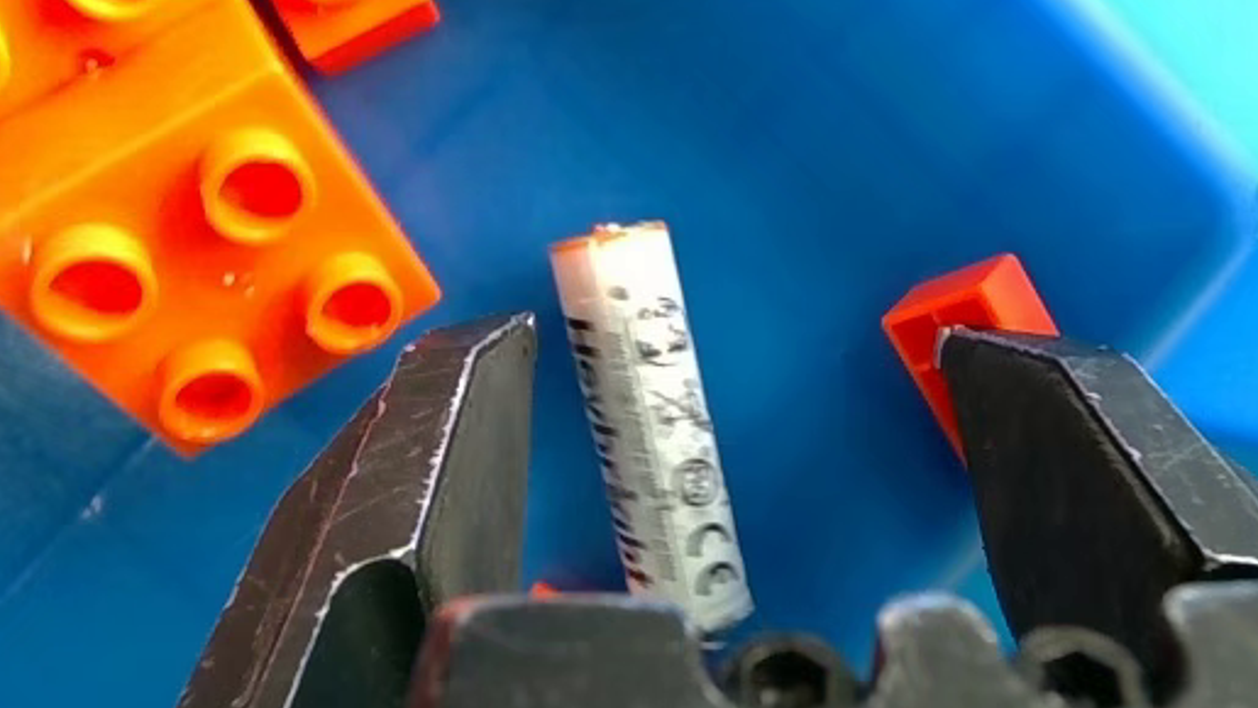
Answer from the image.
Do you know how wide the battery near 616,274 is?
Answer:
15 mm.
